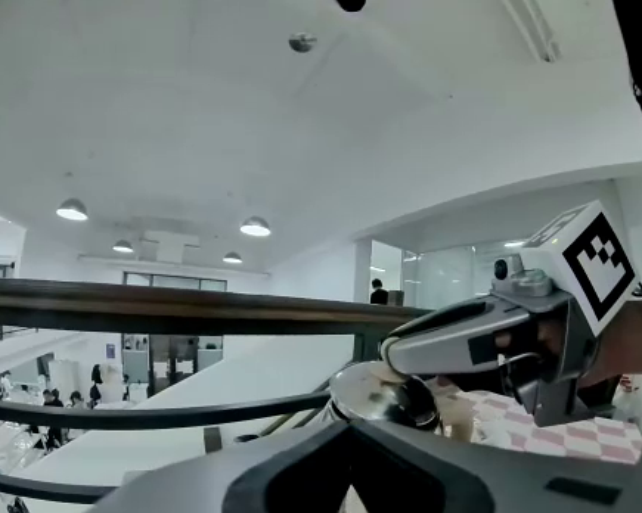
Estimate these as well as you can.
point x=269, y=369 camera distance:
1.7 m
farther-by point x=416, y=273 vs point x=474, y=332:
4.5 m
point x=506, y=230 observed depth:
2.8 m
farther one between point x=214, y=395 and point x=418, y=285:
point x=418, y=285
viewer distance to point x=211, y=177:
4.3 m
